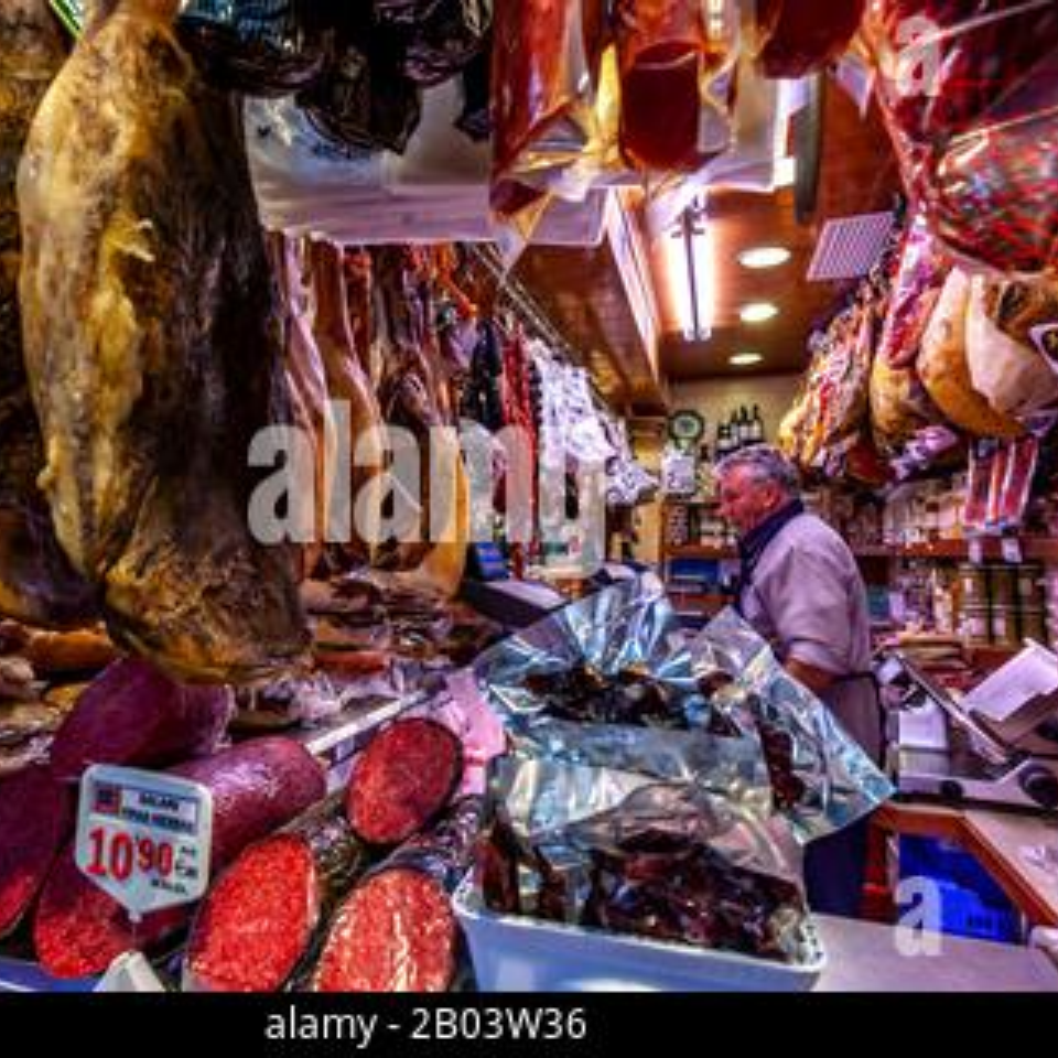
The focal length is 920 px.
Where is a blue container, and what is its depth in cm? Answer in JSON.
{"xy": [960, 891], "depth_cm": 203.2}
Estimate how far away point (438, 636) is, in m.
1.207
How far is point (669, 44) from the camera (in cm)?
68.9
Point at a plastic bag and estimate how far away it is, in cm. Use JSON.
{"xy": [682, 712], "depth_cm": 75.0}
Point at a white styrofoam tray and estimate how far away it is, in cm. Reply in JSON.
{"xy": [613, 957], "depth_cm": 68.0}
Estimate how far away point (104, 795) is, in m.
0.812
